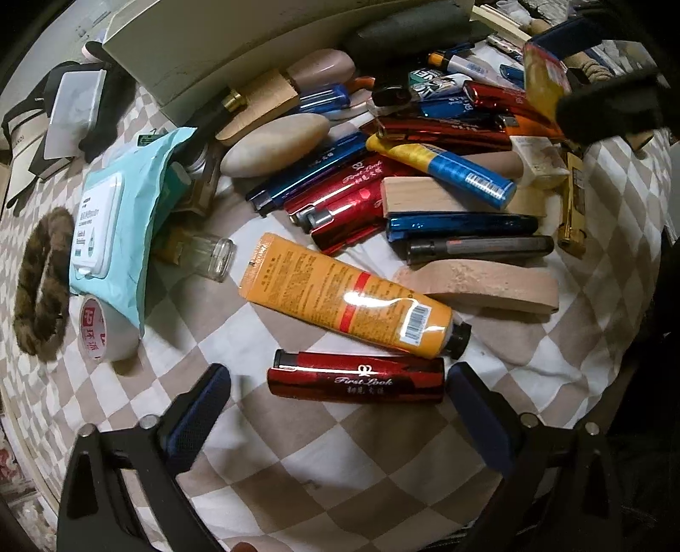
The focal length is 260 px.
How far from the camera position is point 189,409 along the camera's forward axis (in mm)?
72

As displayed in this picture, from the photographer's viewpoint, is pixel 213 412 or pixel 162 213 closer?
pixel 213 412

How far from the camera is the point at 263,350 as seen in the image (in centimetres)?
12.3

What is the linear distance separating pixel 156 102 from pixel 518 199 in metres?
0.22

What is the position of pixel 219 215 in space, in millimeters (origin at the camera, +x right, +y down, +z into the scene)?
(-71, -45, 141)

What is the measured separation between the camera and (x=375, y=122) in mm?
137

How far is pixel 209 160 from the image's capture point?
0.439 feet

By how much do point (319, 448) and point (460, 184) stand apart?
137 mm

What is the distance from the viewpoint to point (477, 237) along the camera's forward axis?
0.346ft

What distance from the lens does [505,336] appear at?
0.358 feet

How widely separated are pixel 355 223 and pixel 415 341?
0.203 feet

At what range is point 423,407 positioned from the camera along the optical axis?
10.9cm

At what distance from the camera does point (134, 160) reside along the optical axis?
0.10 metres

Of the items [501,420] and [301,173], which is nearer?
[501,420]

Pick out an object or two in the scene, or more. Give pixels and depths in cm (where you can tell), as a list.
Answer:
- teal wipes pack (111, 212)
- dark red lighter (357, 379): 10.8 cm
- orange tube (349, 297): 11.2 cm

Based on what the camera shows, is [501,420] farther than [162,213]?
No

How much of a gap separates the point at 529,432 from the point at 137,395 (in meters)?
0.20

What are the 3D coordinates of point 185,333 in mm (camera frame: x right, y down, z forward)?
(-85, 24, 128)
